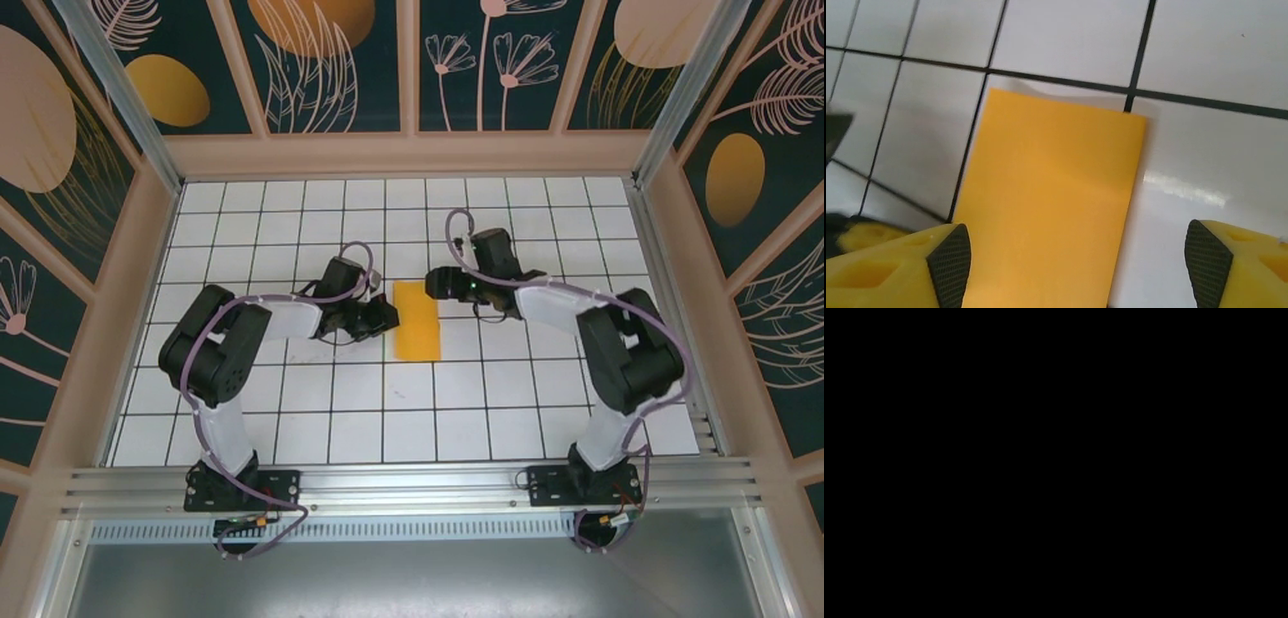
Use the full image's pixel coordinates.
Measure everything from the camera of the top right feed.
gripper advance needed to reach the paper at (1055, 199):
6.6 cm
the paper at (1055, 199) lateral side relative to the gripper:
left
